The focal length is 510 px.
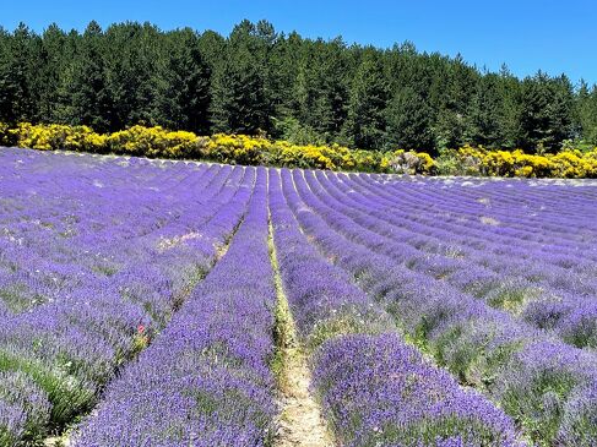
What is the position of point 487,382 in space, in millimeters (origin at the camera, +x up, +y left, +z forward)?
(-1562, -1850, 5047)

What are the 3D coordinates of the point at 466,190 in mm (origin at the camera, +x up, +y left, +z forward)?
(2215, -11243, 34470)

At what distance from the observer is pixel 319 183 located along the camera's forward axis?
3892 cm

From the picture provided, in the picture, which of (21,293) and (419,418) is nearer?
(419,418)

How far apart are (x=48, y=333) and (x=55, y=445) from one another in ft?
3.79

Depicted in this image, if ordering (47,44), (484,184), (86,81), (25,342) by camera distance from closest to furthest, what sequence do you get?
(25,342)
(484,184)
(86,81)
(47,44)

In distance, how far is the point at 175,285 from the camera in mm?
7961

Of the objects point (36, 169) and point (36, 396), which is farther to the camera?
point (36, 169)

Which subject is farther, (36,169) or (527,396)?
(36,169)

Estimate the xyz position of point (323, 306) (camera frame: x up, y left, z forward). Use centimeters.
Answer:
(-109, -32, 673)

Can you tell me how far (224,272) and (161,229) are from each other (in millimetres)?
5895

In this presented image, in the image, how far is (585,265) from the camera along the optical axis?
9945 mm

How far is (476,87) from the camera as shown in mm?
72963

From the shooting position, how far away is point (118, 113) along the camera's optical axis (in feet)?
200

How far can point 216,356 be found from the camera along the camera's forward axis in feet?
14.3

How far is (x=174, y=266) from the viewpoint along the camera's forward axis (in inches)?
364

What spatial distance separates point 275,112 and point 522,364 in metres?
69.8

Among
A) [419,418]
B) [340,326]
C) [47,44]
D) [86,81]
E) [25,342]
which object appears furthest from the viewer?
[47,44]

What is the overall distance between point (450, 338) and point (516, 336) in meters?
0.94

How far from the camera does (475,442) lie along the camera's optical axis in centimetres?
290

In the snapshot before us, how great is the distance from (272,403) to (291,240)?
992 cm

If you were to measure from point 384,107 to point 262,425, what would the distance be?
6826 cm

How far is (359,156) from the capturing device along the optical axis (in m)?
54.7
